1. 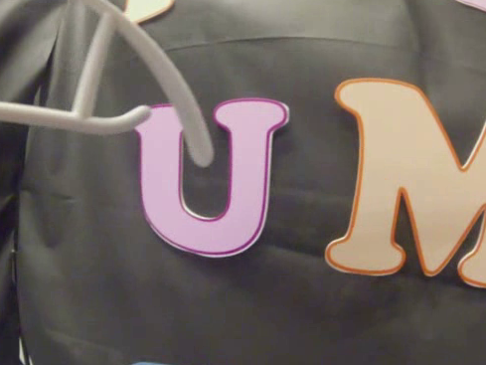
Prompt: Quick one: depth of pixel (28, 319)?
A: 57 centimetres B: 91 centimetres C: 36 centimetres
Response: A

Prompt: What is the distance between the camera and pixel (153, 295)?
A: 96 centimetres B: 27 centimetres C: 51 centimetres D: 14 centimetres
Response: C

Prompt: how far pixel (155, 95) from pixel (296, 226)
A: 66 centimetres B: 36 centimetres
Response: B

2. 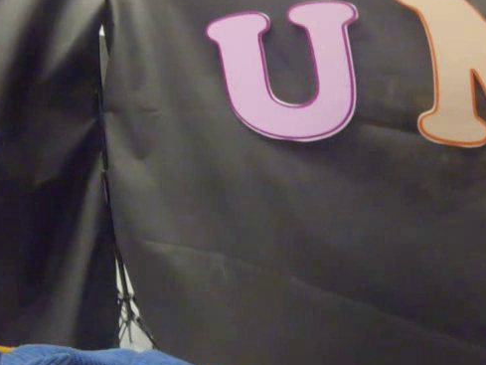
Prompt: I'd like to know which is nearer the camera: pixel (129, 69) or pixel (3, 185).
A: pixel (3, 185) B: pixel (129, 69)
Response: A

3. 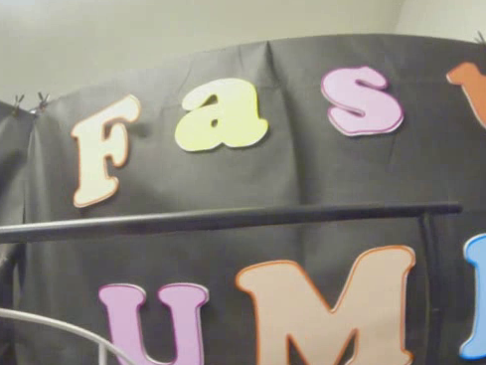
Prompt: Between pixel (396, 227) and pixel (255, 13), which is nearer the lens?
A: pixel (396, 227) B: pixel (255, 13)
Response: A

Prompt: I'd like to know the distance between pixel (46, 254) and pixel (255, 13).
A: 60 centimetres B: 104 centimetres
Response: B

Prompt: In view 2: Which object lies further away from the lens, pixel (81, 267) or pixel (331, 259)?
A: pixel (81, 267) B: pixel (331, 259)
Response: A

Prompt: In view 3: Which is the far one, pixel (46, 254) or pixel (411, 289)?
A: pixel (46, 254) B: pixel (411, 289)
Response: A

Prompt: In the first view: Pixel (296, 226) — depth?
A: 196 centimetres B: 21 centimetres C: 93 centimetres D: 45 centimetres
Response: D

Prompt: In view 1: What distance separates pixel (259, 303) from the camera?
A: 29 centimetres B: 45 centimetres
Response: B

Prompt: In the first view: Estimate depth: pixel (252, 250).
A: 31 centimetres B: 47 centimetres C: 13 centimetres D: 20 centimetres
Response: B

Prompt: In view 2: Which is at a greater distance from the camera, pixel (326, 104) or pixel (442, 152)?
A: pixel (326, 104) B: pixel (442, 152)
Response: A

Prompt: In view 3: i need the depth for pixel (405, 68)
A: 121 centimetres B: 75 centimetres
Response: B

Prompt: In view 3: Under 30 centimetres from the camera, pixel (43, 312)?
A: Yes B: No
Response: B

